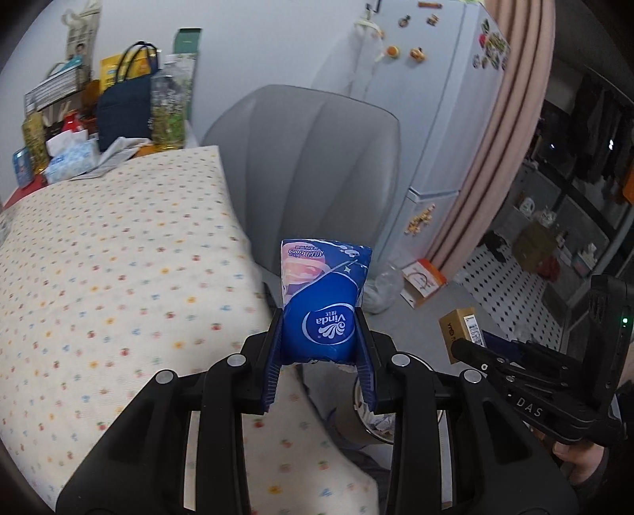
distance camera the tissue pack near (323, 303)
~11.0 centimeters

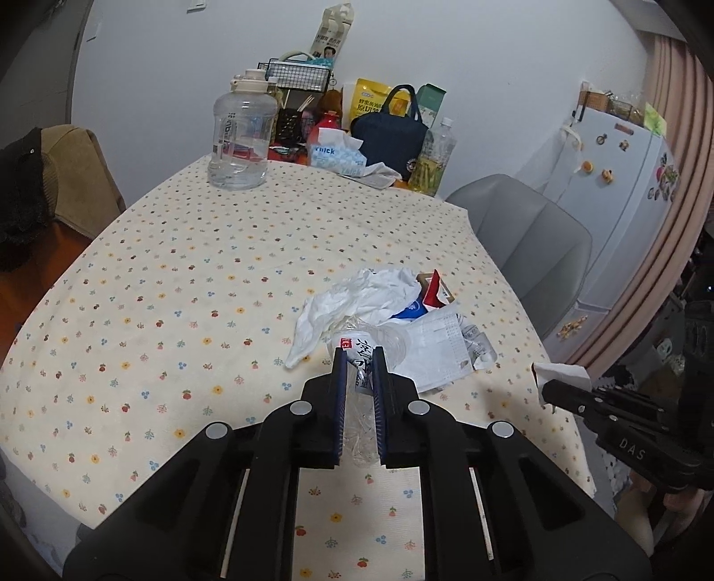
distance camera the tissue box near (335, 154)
~61.6 centimeters

